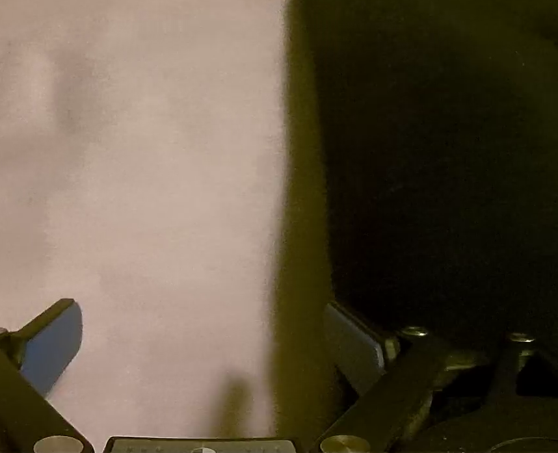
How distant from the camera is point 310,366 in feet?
0.71

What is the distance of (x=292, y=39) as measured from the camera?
0.998ft

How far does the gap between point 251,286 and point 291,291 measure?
19 mm

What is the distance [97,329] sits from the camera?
18.6 cm

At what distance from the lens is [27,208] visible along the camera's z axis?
0.640 feet

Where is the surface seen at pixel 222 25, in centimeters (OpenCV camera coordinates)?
(-3.3, -12.6, 28.5)

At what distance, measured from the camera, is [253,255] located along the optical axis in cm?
22.9

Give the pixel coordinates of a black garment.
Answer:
[479,164]

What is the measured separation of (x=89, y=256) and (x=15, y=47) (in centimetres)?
13.1

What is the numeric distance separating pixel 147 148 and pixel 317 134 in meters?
0.10

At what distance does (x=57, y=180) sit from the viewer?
0.21m

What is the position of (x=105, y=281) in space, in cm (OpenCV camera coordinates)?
(-7.3, 2.4, 19.6)

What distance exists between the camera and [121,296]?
0.20 meters

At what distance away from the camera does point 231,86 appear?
10.51 inches

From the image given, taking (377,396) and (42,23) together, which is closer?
(377,396)

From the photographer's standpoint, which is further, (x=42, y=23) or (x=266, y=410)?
(x=42, y=23)

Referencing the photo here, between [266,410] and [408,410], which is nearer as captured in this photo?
[408,410]

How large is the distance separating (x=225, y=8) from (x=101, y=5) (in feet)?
0.27
